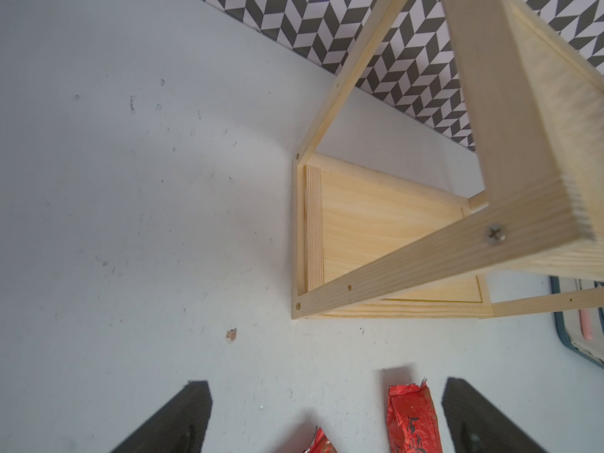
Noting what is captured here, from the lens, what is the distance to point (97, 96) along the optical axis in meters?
0.261

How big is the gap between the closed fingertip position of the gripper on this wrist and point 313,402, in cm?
18.1

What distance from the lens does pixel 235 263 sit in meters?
0.256

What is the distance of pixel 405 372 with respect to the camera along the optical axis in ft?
0.949

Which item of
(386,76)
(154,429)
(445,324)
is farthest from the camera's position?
(386,76)

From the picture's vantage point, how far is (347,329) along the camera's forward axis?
27.8cm

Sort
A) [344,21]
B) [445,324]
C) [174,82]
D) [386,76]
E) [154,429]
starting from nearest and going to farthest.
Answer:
1. [154,429]
2. [174,82]
3. [445,324]
4. [344,21]
5. [386,76]

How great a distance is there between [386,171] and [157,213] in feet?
1.037

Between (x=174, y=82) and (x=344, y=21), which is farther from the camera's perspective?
(x=344, y=21)

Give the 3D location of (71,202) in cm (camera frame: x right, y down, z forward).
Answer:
(-19.0, -1.8, 22.2)

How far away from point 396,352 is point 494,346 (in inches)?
7.51

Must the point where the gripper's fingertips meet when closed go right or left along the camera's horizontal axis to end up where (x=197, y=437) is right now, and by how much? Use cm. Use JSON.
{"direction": "left", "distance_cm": 4.0}

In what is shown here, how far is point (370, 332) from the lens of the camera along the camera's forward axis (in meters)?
0.290

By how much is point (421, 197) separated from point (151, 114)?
357 millimetres

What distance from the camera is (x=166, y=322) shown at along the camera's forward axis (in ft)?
0.712

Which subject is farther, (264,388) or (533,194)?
(264,388)

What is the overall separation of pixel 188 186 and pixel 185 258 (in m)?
0.070

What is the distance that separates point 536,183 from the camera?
0.258 ft

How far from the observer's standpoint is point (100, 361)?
7.59 inches

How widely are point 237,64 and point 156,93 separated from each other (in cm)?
11.2

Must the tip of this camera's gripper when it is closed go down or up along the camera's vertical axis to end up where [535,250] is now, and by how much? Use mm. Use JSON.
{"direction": "up", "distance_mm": 50}

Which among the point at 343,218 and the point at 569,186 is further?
the point at 343,218

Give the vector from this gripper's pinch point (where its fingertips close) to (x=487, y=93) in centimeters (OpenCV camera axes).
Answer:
(7.0, -10.7, 1.0)

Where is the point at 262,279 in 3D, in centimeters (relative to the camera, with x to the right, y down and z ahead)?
(-4.0, 5.2, 26.1)

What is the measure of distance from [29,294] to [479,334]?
0.502 meters

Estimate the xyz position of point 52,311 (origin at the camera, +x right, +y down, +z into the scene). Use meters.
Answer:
(-0.184, 0.059, 0.193)

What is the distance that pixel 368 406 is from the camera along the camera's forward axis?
25.8 cm
